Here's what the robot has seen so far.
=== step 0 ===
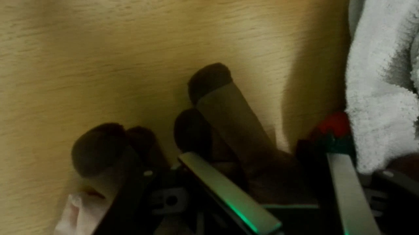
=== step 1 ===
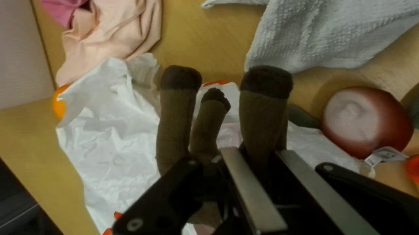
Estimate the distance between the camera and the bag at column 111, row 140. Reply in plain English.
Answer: The depth is 0.308m.
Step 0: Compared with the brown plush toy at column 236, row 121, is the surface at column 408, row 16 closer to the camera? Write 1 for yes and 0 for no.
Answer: 0
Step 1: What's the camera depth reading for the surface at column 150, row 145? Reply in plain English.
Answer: About 0.291m.
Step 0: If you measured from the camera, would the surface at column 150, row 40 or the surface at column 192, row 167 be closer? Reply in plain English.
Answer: Pretty sure it's the surface at column 192, row 167.
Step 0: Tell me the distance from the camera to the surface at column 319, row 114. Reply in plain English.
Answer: Roughly 0.195m.
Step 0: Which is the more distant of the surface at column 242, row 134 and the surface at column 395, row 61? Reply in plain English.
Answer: The surface at column 395, row 61, by depth.
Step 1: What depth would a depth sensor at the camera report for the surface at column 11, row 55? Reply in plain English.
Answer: It's 0.423m away.
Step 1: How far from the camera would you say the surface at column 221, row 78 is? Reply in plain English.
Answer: It's 0.347m away.
